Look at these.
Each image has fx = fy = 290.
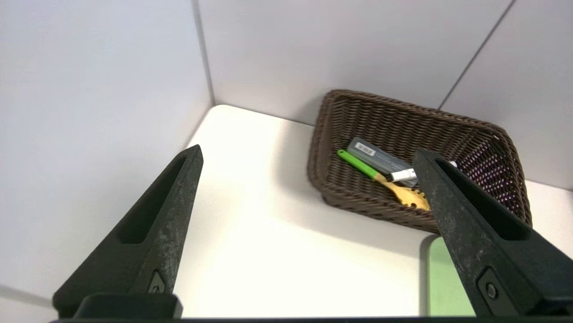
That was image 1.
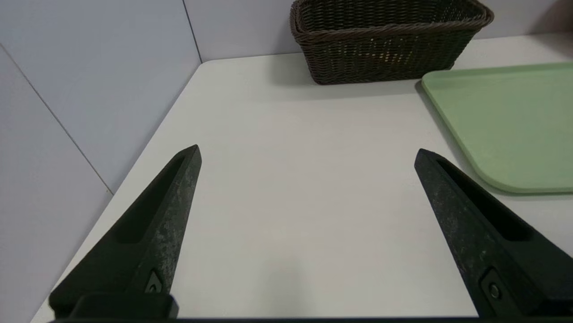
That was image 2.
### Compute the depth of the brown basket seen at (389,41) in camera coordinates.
16.8 in

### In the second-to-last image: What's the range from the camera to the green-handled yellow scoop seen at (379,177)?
19.0 in

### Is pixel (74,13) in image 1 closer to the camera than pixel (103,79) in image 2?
yes

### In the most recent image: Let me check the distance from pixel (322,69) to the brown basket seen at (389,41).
4.3 in

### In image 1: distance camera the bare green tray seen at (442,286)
16.0 in

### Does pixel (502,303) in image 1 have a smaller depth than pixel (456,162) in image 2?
yes

